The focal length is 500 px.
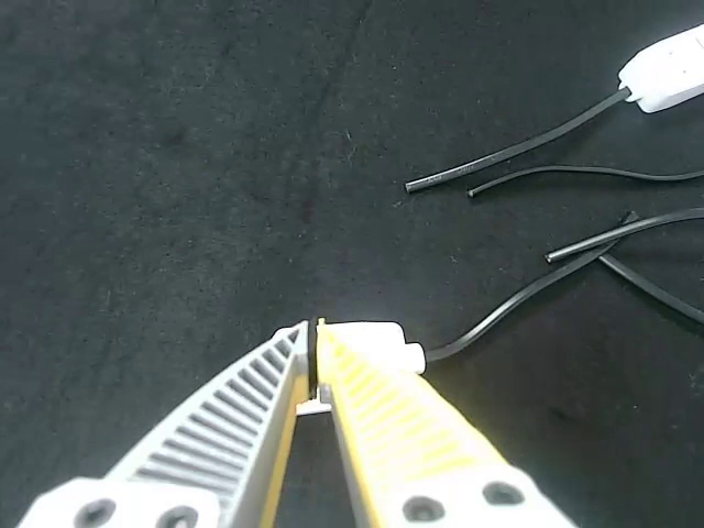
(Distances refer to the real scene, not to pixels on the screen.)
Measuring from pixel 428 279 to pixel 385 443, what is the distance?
12.1 centimetres

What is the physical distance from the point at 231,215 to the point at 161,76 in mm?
73

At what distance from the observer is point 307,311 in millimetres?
197

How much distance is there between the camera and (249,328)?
7.54 inches

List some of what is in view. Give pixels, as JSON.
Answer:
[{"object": "white plug", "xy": [367, 334]}, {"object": "metal prong", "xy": [315, 406]}]

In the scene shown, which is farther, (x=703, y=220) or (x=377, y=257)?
(x=703, y=220)

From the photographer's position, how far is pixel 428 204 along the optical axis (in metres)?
0.220

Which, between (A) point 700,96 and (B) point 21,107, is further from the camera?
(A) point 700,96

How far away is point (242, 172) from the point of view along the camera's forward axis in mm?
212

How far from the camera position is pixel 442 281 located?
20.9 cm

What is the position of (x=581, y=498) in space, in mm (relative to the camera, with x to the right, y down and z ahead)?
(91, 91, 189)

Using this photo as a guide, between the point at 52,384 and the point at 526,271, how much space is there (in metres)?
0.189

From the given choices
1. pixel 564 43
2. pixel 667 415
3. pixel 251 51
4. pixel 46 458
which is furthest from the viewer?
pixel 564 43

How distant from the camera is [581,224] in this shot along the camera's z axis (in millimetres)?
227

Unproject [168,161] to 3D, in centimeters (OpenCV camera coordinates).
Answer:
(-7.2, -4.0, 20.9)

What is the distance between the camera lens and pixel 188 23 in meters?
0.233

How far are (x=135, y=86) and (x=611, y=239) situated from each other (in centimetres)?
21.9

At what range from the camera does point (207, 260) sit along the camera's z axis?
198mm
